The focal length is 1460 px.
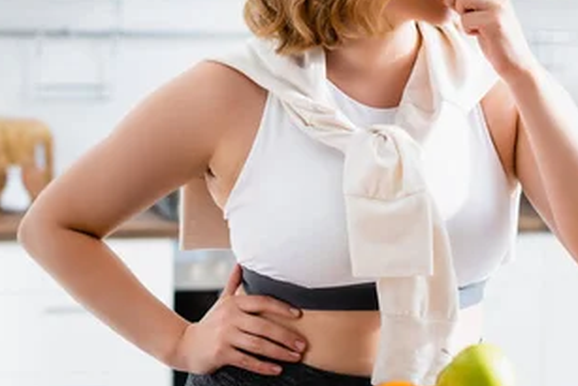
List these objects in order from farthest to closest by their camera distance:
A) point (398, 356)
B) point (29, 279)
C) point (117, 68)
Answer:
point (117, 68)
point (29, 279)
point (398, 356)

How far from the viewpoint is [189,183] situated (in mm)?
2031

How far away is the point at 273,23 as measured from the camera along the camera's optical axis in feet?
6.27

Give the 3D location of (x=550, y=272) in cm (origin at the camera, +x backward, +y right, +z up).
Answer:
(-382, 69, -21)

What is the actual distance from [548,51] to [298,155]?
8.96ft

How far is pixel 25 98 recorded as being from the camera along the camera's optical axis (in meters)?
4.12

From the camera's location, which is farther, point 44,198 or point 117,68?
point 117,68

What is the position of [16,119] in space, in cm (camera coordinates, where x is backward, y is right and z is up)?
(-409, -76, 21)

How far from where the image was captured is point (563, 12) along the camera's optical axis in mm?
4459

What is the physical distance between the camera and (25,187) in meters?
3.92

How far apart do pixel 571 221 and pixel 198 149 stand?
489mm

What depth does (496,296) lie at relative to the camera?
3.80 metres

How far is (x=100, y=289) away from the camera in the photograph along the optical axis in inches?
78.6

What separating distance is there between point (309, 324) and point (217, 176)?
24 cm

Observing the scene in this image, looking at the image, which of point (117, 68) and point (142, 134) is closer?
point (142, 134)

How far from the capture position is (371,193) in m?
1.79

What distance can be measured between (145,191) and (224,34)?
2.35 meters

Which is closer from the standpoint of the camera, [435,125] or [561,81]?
[435,125]

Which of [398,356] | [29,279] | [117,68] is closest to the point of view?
[398,356]

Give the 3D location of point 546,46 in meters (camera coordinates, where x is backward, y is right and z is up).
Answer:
(-4.44, 0.79, 0.45)

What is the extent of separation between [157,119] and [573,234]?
1.81ft

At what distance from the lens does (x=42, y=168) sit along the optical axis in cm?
398

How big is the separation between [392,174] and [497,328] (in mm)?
2090
